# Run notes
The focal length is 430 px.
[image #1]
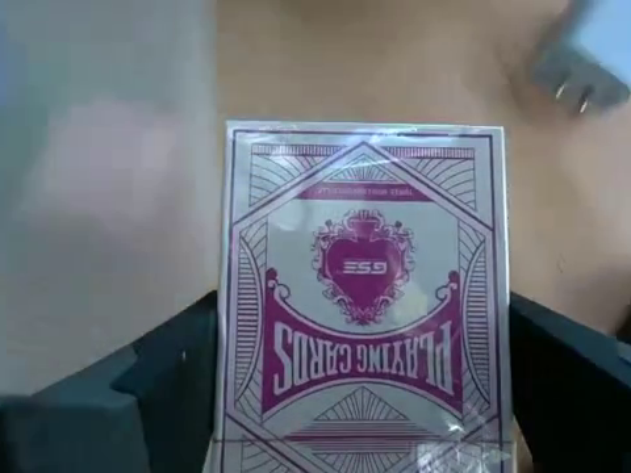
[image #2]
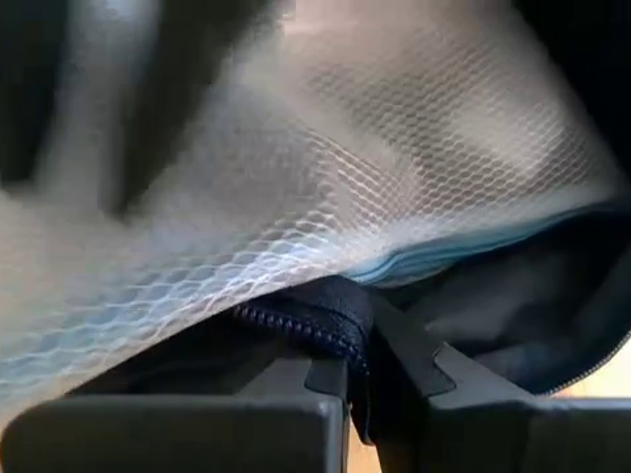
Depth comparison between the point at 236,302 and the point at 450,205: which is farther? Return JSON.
{"estimate": "point at 450,205"}
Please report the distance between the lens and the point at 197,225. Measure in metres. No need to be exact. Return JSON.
{"estimate_m": 0.09}
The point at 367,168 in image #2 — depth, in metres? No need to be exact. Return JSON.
{"estimate_m": 0.11}
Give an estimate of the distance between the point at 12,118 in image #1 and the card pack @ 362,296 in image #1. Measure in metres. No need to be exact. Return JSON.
{"estimate_m": 0.16}
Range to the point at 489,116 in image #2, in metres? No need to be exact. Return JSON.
{"estimate_m": 0.12}
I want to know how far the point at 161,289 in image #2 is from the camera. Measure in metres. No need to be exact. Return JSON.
{"estimate_m": 0.08}
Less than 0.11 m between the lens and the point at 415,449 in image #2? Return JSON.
{"estimate": true}
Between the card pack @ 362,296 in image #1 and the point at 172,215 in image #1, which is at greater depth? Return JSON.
{"estimate": "point at 172,215 in image #1"}
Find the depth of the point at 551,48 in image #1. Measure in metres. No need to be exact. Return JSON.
{"estimate_m": 0.20}
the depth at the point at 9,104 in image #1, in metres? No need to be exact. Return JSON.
{"estimate_m": 0.16}
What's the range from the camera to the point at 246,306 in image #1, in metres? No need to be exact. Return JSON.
{"estimate_m": 0.09}
